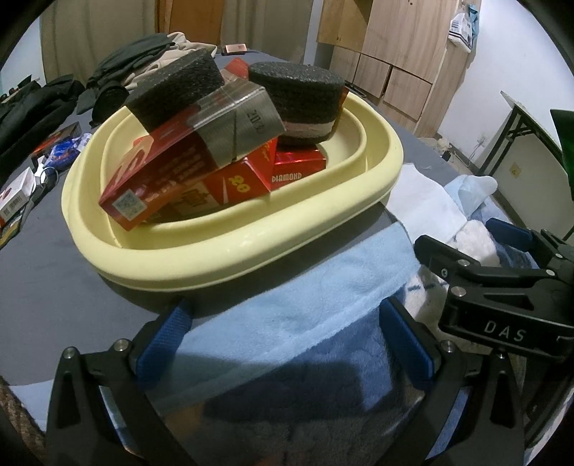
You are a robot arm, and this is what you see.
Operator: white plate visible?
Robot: No.
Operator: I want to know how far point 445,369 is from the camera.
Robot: It's about 0.048 m away.
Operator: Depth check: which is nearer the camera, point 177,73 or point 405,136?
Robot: The nearer one is point 177,73.
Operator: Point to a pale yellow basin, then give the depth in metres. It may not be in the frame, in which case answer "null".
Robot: 230,251, 0.077 m
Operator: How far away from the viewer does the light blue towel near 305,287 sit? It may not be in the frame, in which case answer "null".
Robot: 0.108 m from the camera.
